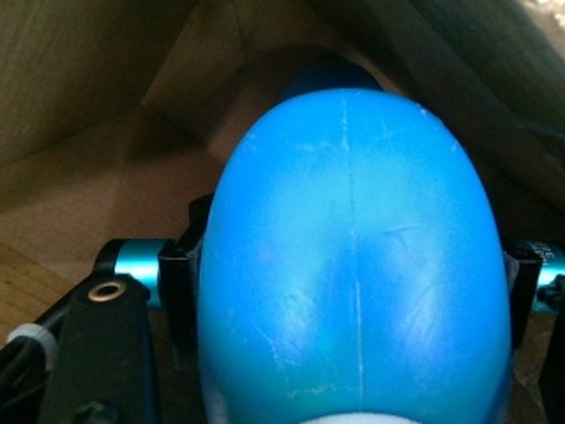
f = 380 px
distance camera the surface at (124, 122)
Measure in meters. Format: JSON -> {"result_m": 0.173}
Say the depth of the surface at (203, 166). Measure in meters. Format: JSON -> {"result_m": 0.198}
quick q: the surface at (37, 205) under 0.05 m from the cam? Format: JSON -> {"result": false}
